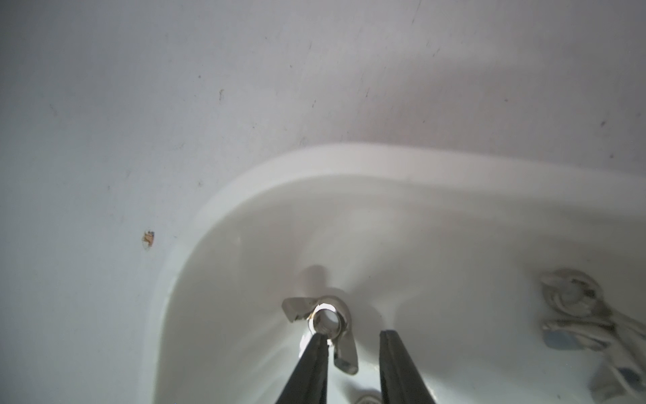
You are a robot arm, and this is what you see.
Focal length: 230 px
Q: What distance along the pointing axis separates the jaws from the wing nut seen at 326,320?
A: Something like 0.8 cm.
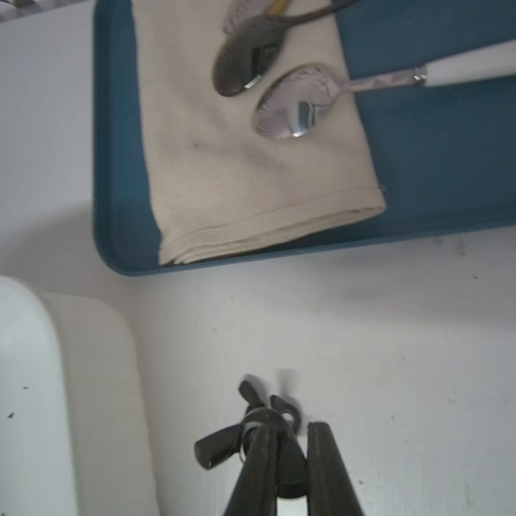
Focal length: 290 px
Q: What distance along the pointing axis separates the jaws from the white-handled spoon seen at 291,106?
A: Something like 11.9 cm.
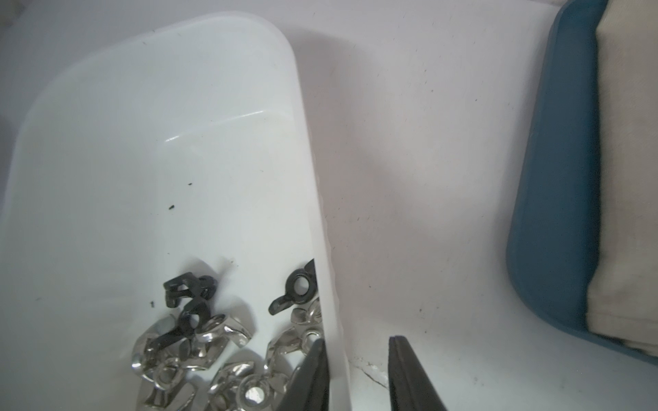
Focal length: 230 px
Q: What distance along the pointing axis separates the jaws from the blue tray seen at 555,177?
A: Something like 7.7 cm.
